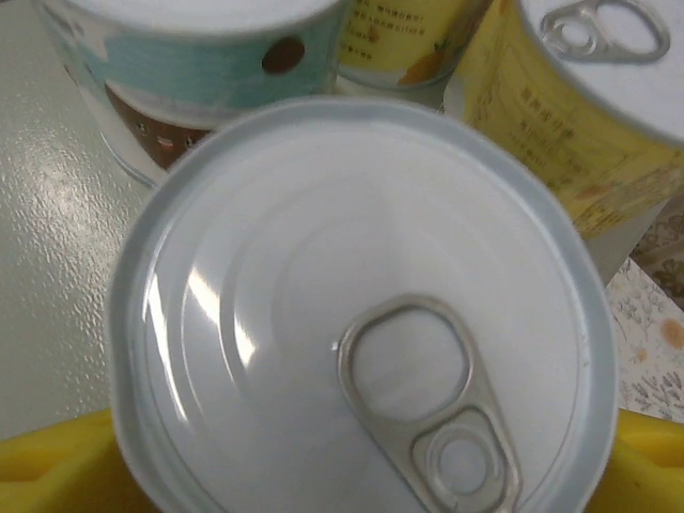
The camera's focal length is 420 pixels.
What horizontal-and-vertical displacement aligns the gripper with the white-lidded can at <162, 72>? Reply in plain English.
The move is 0.036 m to the left and 0.070 m up.

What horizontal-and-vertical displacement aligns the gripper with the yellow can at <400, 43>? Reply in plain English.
The move is 0.018 m to the right and 0.078 m up.

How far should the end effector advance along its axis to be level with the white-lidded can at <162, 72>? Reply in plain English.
Around 0.018 m to go.

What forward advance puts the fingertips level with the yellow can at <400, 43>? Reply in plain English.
0.085 m from the fingertips.

